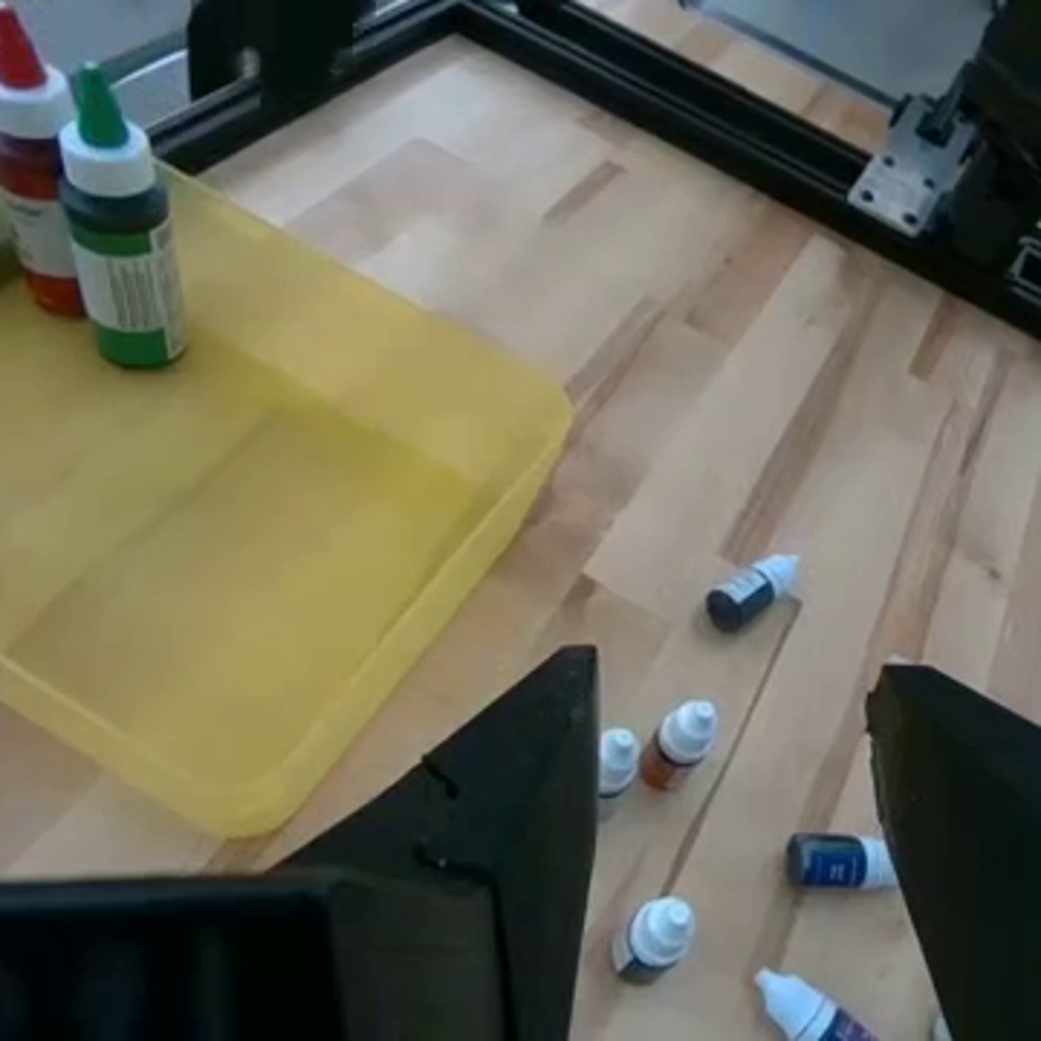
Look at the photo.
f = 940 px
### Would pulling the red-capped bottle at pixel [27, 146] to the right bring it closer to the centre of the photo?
Yes

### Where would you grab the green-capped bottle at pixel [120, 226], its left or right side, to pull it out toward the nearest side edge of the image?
Left

